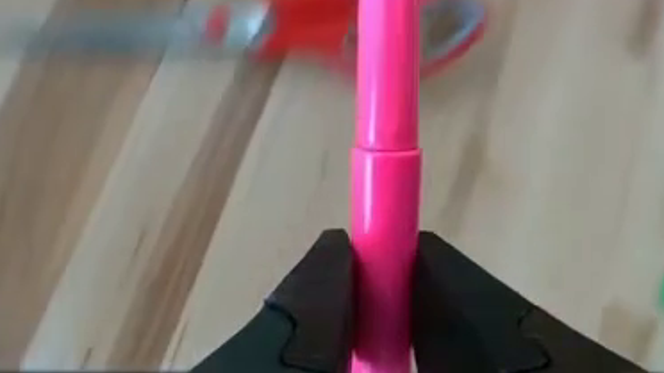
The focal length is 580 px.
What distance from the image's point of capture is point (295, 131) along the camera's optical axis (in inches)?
9.56

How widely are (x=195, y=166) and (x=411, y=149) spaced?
0.148 m

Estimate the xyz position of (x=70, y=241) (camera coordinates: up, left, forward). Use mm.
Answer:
(-20, 95, 213)

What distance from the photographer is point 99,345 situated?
212 millimetres

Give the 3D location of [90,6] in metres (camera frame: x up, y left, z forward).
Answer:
(0.071, 0.095, 0.224)

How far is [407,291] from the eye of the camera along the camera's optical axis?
99mm

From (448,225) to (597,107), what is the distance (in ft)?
0.349

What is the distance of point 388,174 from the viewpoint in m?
0.095

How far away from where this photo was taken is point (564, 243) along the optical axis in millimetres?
277

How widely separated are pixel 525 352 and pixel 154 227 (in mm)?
181

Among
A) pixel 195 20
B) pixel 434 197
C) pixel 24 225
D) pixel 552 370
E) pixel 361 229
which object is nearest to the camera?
pixel 552 370

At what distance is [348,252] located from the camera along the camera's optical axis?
3.72 inches

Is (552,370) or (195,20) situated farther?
(195,20)

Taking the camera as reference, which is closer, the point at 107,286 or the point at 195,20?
the point at 107,286

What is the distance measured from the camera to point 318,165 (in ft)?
0.801

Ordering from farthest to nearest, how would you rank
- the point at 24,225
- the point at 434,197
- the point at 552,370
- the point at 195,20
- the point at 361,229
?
the point at 434,197 > the point at 195,20 > the point at 24,225 > the point at 361,229 > the point at 552,370

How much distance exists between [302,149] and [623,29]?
7.55 inches

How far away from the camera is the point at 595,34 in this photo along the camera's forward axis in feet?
0.974

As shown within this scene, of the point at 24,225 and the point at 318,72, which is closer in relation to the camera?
the point at 24,225

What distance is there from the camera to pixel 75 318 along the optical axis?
0.210 metres

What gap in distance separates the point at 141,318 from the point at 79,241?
0.036 m

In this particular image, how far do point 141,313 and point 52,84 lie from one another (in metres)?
0.092

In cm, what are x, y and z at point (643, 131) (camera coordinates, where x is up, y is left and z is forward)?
(2.9, -16.4, 30.0)
